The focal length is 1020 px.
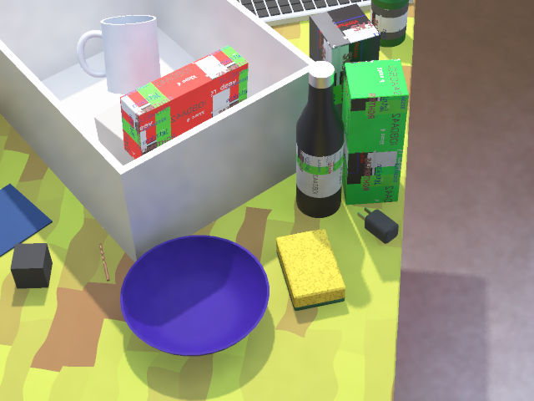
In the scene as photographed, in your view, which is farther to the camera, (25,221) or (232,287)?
(25,221)

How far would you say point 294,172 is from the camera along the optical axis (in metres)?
1.401

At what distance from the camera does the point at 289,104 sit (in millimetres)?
1301

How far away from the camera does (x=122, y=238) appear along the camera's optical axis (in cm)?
129.7

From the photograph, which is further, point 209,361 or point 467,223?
point 467,223

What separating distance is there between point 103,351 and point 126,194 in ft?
0.622

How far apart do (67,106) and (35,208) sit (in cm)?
20.1

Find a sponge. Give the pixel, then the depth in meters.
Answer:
(310, 270), 1.253 meters

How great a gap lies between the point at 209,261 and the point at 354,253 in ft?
0.609

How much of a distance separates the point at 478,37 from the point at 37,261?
171.8 cm

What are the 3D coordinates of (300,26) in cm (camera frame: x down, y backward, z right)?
(-27.7, -161.9, 5.4)

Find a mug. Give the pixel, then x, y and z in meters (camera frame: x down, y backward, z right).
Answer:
[125, 53], at (-0.199, -1.373, -0.191)

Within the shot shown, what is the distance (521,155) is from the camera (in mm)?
2376

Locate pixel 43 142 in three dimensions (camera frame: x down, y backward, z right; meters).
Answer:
(-0.079, -1.380, -0.302)

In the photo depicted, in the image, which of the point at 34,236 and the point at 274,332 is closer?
the point at 274,332

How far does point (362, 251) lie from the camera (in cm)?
130.8

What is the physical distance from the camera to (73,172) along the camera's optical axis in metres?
1.334

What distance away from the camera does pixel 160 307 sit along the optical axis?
1.251 metres

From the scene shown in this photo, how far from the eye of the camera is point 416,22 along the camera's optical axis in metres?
2.716
